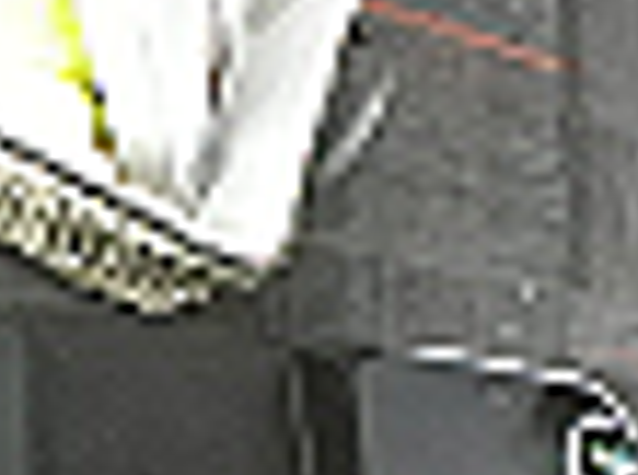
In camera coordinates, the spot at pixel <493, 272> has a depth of one hundred five centimetres.
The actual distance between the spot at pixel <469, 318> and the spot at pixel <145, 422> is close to fifty-four centimetres.
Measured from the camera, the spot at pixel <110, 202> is sixty-four centimetres away.
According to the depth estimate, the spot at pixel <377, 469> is fifty-six centimetres from the camera.
